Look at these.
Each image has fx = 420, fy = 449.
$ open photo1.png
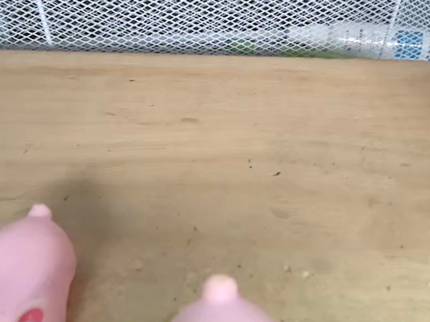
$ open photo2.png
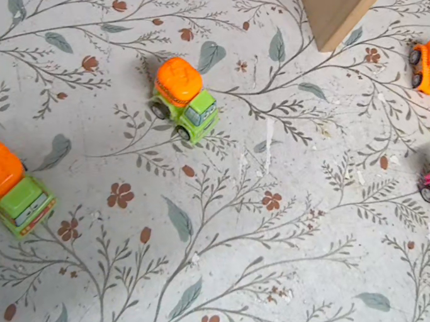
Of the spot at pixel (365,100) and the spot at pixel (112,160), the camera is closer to the spot at pixel (112,160).
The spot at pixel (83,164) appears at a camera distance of 0.283m.
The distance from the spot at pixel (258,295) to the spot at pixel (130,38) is 0.194m.
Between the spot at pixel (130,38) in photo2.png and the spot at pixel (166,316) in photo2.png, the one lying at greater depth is the spot at pixel (130,38) in photo2.png.
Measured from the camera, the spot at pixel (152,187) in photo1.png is 0.187m away.
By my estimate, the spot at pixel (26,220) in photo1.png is 0.147m from the camera.
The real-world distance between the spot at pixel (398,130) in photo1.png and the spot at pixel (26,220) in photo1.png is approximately 0.172m.
